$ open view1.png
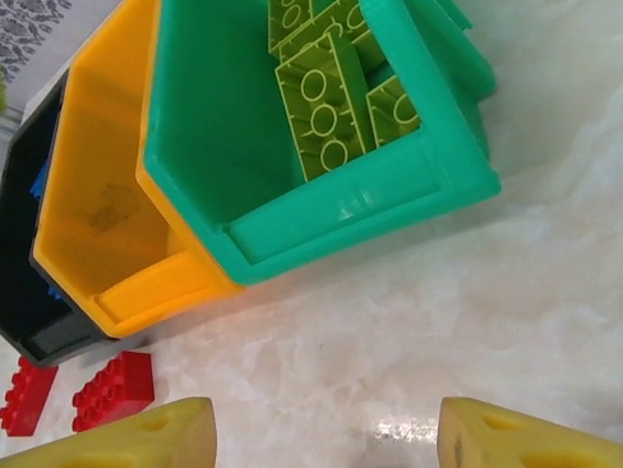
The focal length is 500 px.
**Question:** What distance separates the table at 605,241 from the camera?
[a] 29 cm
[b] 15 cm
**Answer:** b

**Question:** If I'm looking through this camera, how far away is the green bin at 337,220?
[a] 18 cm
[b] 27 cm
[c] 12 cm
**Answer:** a

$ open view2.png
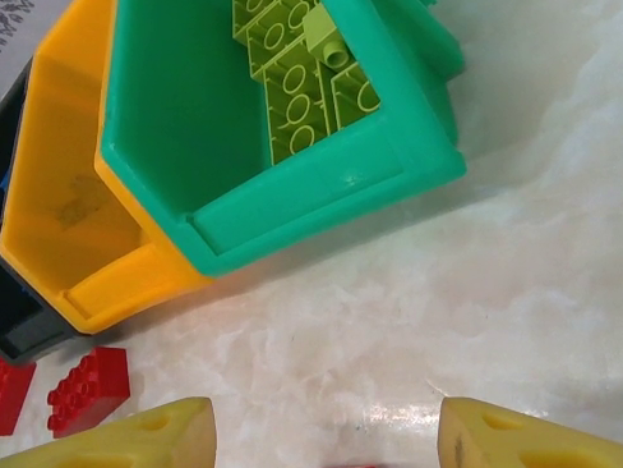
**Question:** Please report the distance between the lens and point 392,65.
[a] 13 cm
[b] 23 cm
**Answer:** a

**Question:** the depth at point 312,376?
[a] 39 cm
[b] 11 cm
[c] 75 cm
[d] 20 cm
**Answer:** d

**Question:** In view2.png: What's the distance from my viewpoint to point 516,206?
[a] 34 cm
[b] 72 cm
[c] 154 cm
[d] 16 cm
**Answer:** d

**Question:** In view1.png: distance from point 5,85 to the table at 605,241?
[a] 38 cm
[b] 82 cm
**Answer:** b

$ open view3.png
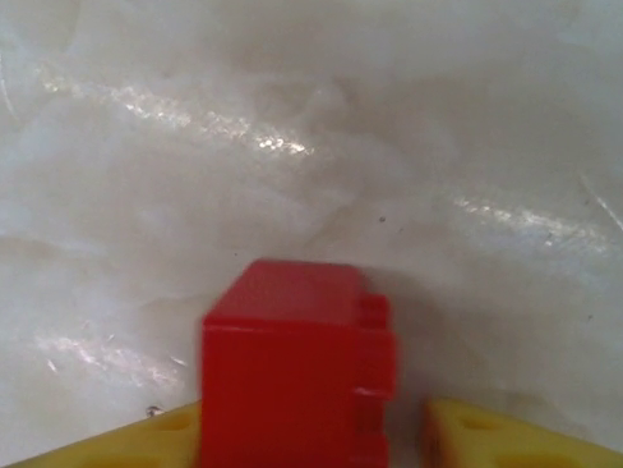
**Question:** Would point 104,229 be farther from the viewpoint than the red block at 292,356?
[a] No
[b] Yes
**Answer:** b

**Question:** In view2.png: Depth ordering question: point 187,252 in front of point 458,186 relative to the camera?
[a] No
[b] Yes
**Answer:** a

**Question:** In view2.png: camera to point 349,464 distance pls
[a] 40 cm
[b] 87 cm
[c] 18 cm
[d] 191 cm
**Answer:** c

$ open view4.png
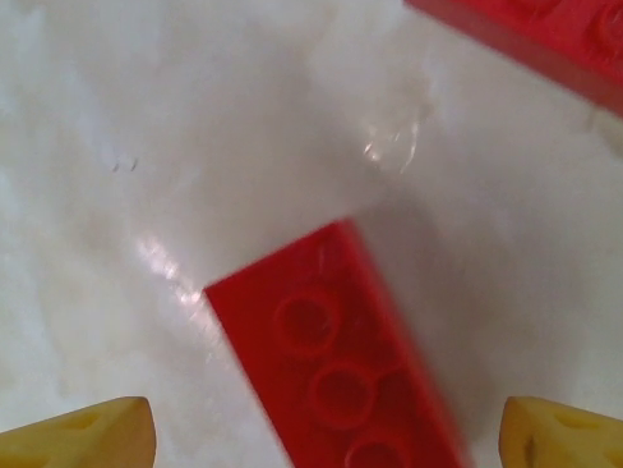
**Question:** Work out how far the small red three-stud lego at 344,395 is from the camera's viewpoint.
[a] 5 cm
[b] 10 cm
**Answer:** b

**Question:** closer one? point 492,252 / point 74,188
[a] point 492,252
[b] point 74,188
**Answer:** a

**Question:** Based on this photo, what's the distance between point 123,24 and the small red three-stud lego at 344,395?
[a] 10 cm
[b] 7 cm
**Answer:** a

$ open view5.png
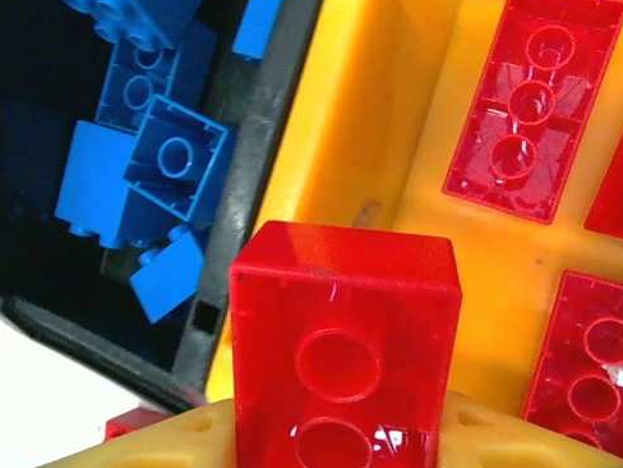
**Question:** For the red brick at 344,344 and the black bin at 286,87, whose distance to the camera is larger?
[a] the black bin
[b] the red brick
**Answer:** a

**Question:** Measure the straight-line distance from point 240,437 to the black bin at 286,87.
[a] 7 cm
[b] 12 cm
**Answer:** a

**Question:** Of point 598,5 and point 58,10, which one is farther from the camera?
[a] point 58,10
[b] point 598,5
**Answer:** a

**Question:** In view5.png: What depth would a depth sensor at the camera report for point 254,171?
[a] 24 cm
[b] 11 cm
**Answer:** b

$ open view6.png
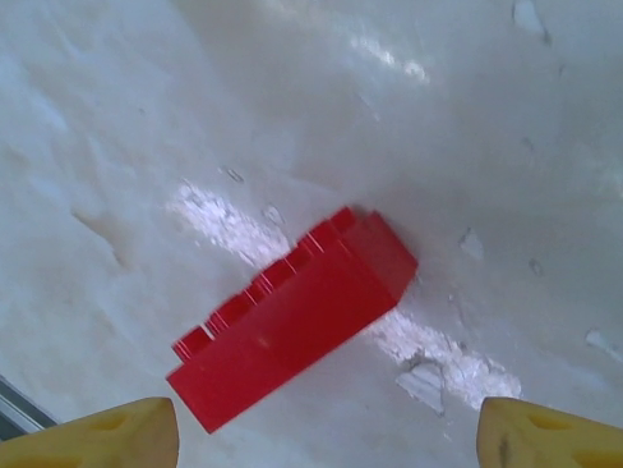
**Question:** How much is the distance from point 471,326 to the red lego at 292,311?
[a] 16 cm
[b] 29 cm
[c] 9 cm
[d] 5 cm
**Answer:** d

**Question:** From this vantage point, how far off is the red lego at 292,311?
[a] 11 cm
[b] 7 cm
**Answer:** a

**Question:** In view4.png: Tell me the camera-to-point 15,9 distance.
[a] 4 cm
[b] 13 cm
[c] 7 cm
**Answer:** b

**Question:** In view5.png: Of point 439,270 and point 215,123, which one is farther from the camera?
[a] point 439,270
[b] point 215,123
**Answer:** b

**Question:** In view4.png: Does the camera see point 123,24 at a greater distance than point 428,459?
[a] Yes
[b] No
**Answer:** a

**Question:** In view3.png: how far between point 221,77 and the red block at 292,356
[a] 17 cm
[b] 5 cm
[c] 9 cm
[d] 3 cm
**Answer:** b

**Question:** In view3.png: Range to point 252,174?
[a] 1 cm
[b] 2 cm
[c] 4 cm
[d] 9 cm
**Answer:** d

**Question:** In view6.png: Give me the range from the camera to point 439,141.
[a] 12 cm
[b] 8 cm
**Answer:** a

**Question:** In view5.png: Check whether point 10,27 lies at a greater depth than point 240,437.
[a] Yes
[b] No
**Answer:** a

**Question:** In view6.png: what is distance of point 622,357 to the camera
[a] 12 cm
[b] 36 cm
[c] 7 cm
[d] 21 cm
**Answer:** a

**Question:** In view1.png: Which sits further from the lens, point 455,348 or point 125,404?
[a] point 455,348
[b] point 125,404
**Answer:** b

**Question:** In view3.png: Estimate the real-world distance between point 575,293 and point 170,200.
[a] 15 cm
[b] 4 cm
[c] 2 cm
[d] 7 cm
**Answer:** d

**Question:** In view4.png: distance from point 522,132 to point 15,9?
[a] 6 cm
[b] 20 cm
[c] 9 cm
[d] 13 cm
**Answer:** d

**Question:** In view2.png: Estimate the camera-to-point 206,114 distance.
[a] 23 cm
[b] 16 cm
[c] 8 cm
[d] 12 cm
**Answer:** a

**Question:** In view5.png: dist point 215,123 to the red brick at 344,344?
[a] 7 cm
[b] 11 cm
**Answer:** b

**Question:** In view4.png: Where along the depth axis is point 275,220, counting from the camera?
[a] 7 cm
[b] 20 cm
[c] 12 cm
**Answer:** c

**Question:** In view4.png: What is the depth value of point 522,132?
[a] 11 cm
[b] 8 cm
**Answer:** a

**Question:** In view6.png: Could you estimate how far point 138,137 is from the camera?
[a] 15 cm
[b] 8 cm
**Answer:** a

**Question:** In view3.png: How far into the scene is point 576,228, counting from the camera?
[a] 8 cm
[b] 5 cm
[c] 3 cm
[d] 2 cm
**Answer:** a

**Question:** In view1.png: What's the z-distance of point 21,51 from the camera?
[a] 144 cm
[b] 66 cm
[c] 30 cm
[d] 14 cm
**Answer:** b

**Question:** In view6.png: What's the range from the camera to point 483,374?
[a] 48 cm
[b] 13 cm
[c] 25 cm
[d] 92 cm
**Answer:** b

